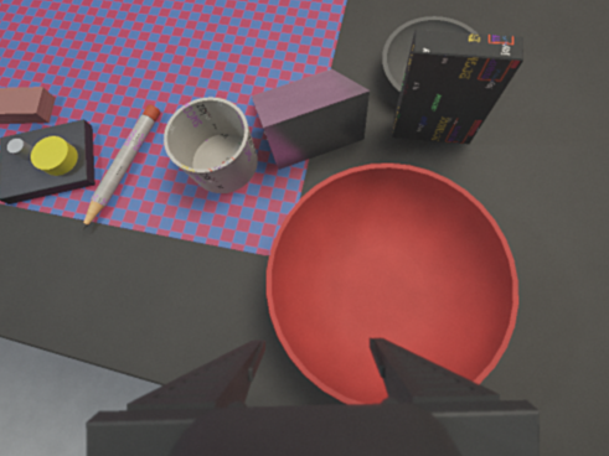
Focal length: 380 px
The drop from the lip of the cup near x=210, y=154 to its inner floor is 44 mm.
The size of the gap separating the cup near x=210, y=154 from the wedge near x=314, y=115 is 10 mm.
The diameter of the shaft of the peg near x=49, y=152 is 29 mm.
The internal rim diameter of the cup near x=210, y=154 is 57 mm.
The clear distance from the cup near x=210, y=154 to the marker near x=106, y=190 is 45 mm.
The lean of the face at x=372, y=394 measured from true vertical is 22 deg.
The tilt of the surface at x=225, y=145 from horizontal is 0 deg.
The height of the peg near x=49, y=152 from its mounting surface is 12 mm.
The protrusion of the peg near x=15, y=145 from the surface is 14 mm.
